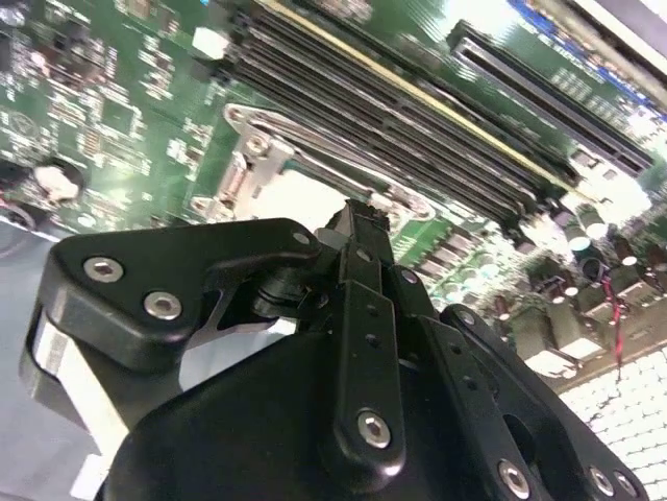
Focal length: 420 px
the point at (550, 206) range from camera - 165 millimetres.
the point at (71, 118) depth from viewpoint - 181 millimetres.
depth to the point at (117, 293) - 67 millimetres.
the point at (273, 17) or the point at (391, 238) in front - The point at (273, 17).
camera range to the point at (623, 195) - 176 millimetres.
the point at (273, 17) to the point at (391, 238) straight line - 110 millimetres.
